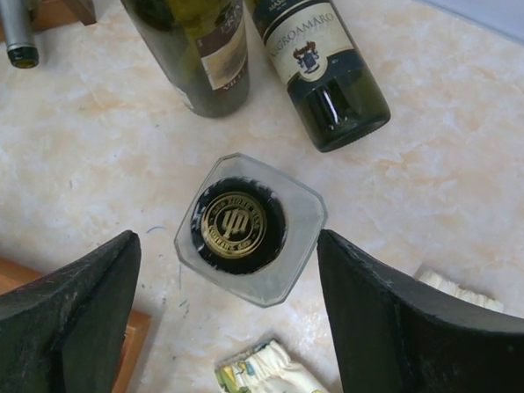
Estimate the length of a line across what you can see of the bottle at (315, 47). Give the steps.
Real size ≈ 7.0 cm
Edges: (275, 67), (348, 31)
Size in pixels = sqrt((348 - 275)^2 + (67 - 31)^2) = 81 px
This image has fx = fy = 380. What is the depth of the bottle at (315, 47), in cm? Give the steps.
Distance = focal length * real size / size in pixels = 380 * 7.0 / 81 = 32.8 cm
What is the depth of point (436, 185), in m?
0.378
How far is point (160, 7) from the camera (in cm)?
21.4
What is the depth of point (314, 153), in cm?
39.1
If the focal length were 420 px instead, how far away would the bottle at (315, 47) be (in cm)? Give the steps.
Distance = focal length * real size / size in pixels = 420 * 7.0 / 81 = 36.3 cm
